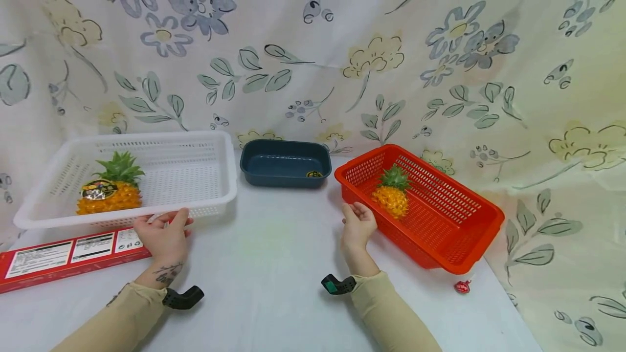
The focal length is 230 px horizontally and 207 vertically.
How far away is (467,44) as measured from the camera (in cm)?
50.8

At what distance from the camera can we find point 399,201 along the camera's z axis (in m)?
0.534

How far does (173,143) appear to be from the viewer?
2.066 feet

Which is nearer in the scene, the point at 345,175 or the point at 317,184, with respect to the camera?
the point at 345,175

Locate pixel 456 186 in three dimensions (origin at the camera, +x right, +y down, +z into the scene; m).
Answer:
(0.371, 0.031, 0.592)

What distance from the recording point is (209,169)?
0.632 m

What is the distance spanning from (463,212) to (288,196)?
0.463 metres

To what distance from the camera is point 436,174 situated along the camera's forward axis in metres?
0.620

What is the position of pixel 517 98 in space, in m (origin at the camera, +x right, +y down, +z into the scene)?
(0.446, -0.189, 0.501)

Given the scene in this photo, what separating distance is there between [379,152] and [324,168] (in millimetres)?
168

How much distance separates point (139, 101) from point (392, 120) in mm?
653

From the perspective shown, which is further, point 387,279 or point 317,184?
point 317,184

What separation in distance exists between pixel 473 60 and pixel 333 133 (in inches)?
15.33

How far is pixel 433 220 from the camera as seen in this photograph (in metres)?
0.627

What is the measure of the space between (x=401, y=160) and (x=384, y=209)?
0.225 m

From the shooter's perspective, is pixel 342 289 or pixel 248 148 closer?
pixel 342 289

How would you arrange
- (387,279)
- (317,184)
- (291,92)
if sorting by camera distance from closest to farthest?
(387,279)
(291,92)
(317,184)

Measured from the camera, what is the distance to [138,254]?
0.438 meters

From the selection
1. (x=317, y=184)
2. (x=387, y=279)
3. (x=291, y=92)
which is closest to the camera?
(x=387, y=279)

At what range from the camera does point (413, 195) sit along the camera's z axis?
26.57 inches

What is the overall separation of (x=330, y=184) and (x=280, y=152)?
0.643ft

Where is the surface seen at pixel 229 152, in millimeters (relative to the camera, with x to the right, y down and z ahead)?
(-205, -63, 558)

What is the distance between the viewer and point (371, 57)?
50.3 centimetres
